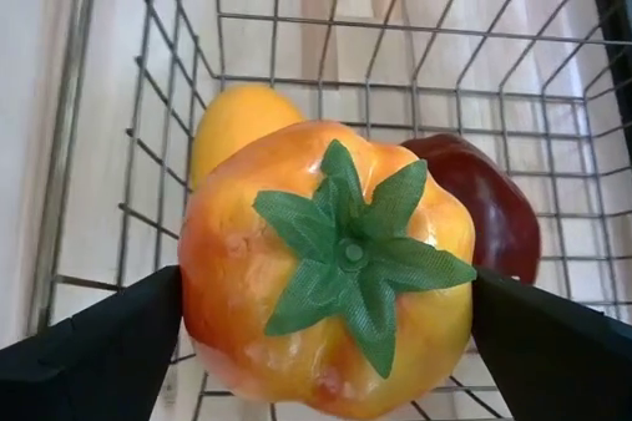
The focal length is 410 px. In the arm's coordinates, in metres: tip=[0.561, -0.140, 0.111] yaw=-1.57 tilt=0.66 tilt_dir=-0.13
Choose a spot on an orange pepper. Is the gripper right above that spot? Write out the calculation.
Orange pepper: pixel (328, 264)
Spot straight below the gripper: (335, 288)
Gap right in the image ~ -0.006 m
Gap up in the image ~ 0.002 m
Image right, in the arm's axes = (cos(yaw), sin(yaw)) = (cos(-1.57), sin(-1.57)) = (0.001, -1.000)
Image up, in the arm's axes = (-sin(yaw), cos(yaw)) = (1.000, 0.001)
Move = gap right * image right + gap up * image up = -0.006 * (0.001, -1.000) + 0.002 * (1.000, 0.001) = (0.002, 0.006) m
Goal = tip + move = (0.561, -0.140) + (0.002, 0.006) = (0.563, -0.134) m
Distance to move = sqrt(0.002**2 + 0.006**2) = 0.006 m
Lined up (within 0.02 m)? 0.006 < 0.02, so yes
